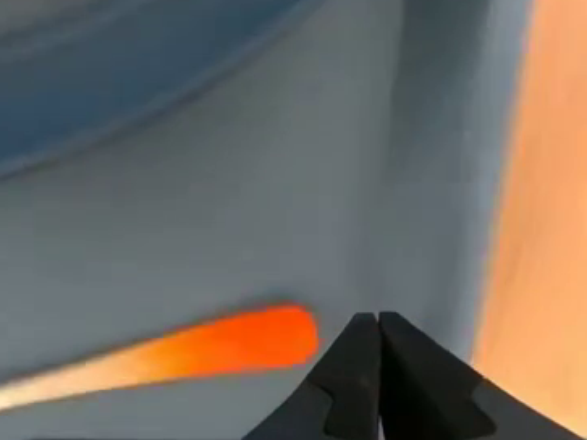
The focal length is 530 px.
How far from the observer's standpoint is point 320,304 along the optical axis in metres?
0.130

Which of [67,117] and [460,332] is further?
[460,332]

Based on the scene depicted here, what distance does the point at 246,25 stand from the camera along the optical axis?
0.111m

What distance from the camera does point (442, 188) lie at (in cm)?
12.9

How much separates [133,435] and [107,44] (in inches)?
3.58

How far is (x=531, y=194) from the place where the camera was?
143 mm

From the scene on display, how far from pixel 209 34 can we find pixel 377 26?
37 mm

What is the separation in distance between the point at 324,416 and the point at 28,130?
8.5 centimetres

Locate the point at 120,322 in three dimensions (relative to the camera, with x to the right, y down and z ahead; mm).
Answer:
(-40, 24, 122)

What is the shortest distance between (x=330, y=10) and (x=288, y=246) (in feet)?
0.176

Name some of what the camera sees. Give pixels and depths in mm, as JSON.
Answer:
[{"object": "spoon", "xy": [107, 372], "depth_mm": 124}]

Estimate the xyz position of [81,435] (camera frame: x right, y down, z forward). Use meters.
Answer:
(-0.051, 0.052, 0.126)

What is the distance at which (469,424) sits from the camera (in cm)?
6.0

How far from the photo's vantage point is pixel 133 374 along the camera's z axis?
4.95 inches

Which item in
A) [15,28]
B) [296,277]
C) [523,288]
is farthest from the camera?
[523,288]

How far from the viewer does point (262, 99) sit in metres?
0.116

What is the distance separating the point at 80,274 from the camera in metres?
0.118

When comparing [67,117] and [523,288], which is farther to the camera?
[523,288]
